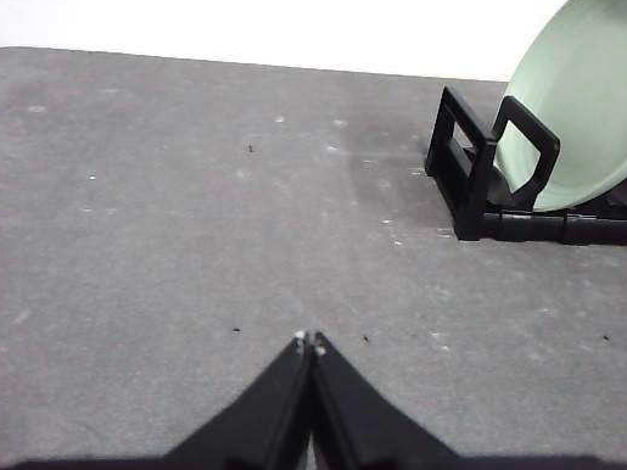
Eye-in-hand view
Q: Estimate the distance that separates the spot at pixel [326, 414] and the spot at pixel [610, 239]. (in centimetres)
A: 41.2 cm
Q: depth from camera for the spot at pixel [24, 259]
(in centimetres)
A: 34.5 cm
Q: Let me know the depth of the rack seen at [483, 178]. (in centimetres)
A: 40.5 cm
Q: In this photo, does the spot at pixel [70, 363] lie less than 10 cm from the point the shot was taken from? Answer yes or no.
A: no
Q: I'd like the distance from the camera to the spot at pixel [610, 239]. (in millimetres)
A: 436 mm
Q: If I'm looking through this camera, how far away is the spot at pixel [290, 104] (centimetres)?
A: 63.9 cm
